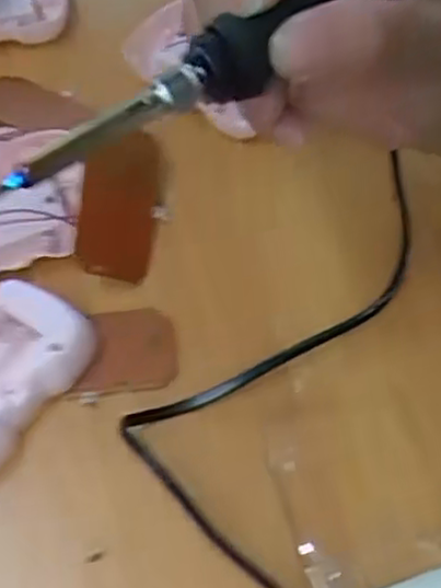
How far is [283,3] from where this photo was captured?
0.215 m

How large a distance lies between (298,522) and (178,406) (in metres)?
0.068

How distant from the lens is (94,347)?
0.331 meters

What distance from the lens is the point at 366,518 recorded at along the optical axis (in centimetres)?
30.6

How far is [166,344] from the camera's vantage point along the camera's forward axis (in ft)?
1.121

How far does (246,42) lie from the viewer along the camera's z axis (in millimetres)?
217

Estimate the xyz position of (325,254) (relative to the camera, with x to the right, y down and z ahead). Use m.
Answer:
(0.060, -0.023, 0.448)

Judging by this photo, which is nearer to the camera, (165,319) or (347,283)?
(165,319)

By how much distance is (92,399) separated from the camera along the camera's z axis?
12.95 inches

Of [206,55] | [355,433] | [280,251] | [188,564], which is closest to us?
[206,55]

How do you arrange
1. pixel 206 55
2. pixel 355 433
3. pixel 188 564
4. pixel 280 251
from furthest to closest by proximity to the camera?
pixel 280 251 > pixel 355 433 > pixel 188 564 > pixel 206 55

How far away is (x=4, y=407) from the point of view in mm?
312

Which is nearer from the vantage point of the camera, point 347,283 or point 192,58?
point 192,58

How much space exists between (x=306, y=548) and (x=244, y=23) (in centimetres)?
19.3

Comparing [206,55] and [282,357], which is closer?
[206,55]

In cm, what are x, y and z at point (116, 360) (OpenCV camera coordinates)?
(-4.5, 2.9, 33.6)

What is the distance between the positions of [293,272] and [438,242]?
0.095 m

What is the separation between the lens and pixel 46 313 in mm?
331

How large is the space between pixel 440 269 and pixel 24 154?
0.662ft

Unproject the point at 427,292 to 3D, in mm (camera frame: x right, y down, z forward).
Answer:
(97, 0, 365)

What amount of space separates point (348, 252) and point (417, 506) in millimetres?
178

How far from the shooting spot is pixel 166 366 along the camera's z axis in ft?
1.105
